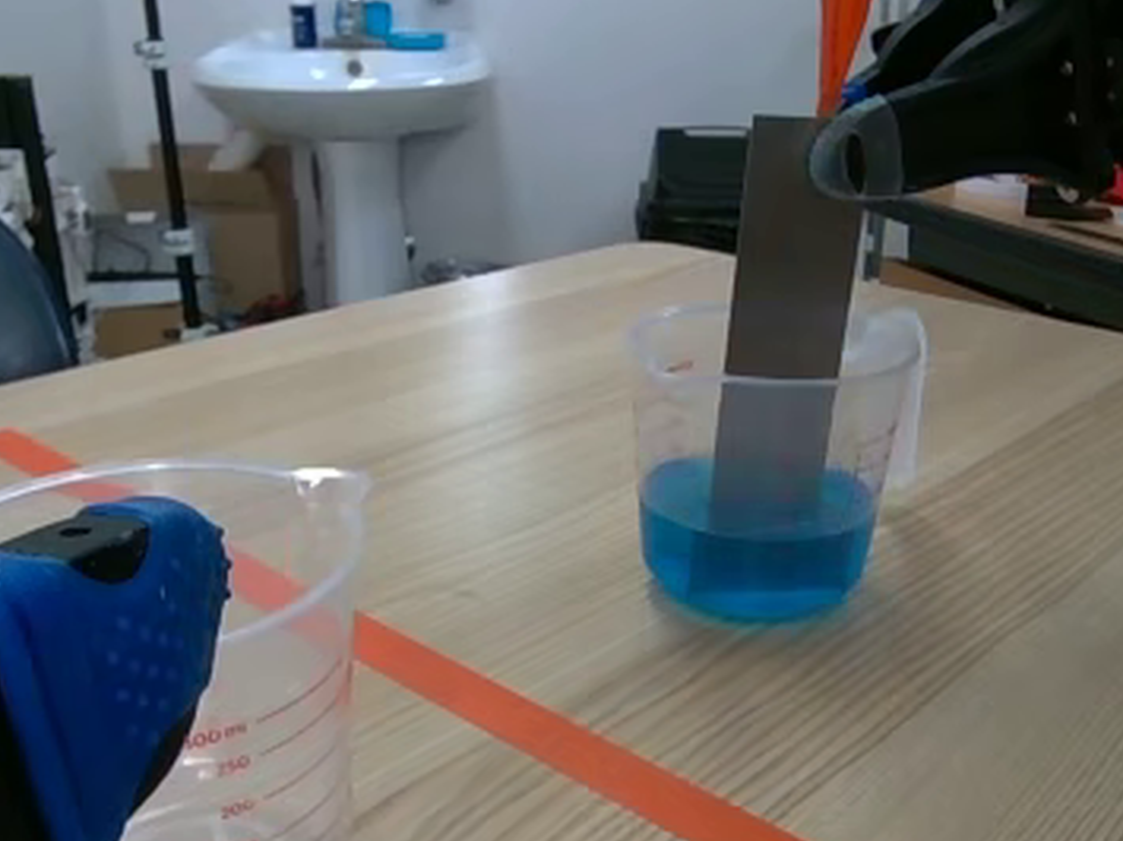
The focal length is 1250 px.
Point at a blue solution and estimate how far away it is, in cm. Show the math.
Position in the image: (773, 570)
Edge pixels: (643, 535), (867, 550)
Size in pixels = √((867 − 643)² + (550 − 535)²) = 225 px
Real size ≈ 7.3 cm
Distance from the camera = focal length × real size / size in pixels = 1250 × 7.3 / 225 = 40.6 cm
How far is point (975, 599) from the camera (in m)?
0.427
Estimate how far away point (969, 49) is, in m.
0.361
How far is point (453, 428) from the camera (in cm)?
56.6
